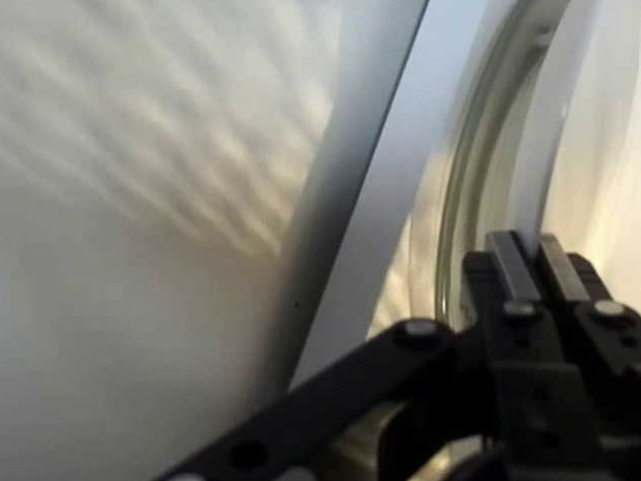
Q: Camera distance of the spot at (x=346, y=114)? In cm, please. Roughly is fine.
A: 29cm
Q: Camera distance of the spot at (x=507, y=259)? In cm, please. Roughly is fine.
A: 15cm
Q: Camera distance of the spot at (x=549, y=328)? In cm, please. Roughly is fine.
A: 12cm
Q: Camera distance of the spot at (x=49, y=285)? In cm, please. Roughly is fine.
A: 22cm
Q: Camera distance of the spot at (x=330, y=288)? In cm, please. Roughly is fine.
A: 29cm
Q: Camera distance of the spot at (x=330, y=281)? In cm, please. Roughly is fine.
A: 29cm
